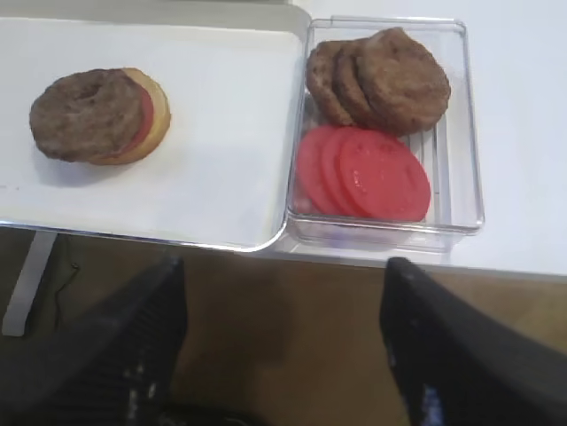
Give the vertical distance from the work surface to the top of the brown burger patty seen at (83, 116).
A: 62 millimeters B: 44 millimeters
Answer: B
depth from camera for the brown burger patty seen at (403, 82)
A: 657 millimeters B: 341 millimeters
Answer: B
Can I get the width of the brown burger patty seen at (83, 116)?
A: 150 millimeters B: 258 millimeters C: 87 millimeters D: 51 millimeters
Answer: C
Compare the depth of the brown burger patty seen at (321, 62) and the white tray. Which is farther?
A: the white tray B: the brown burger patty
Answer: A
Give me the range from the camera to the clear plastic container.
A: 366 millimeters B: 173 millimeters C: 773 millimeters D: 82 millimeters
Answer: A
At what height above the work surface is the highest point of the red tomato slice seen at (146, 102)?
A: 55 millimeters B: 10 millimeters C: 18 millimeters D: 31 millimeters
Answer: D
